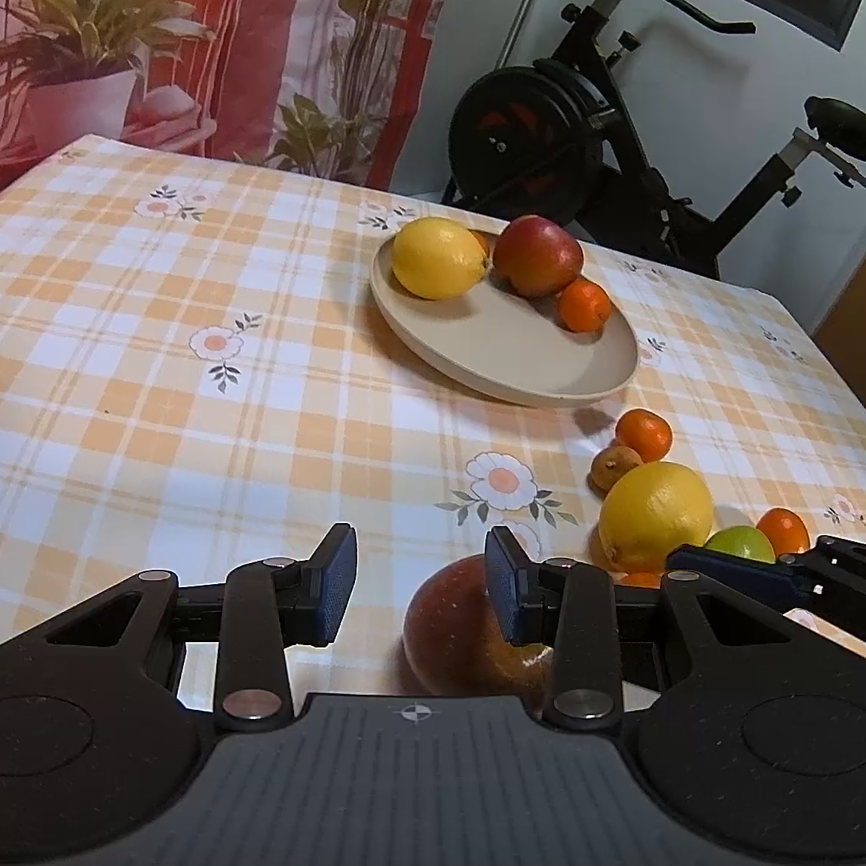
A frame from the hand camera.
<question>A gripper starting at the camera moves straight at a fixed speed. Which of the exercise bike at (x=531, y=134) or the lemon at (x=439, y=260) takes less time to reach?</question>
<answer>the lemon</answer>
<question>Suppose scene points in front of the lens get negative z values. Which object's z is the minimum of the two, the lemon at (x=439, y=260) or the exercise bike at (x=531, y=134)?</question>
<answer>the exercise bike</answer>
